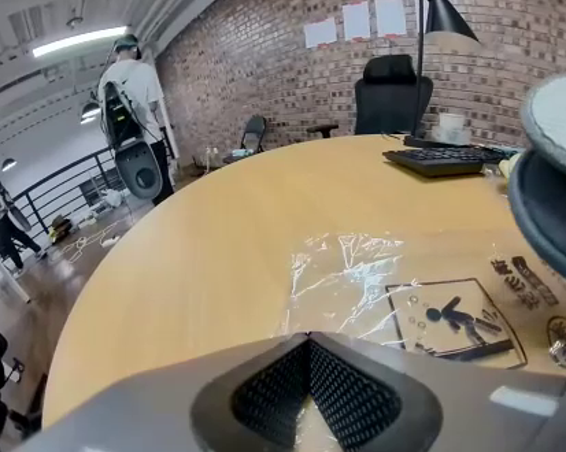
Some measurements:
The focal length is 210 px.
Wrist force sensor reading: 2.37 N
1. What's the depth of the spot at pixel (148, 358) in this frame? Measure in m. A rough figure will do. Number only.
0.1
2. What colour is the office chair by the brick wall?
Black.
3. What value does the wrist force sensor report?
The wrist force sensor reports 2.37 N.
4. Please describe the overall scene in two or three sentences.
A curved table stands in an indoor space with a brick wall, and a clear plastic bag with dark printing lies on it near the gripper. A black office chair, a desk lamp and a dark keyboard-like object are visible towards the far side. On the left, a person wearing a cap and carrying equipment on the back stands near a railing.
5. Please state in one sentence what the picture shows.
The picture shows a gripper's view across a table in a room with a brick wall, with people in the background.
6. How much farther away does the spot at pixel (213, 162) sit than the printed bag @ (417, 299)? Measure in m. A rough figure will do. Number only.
3.4
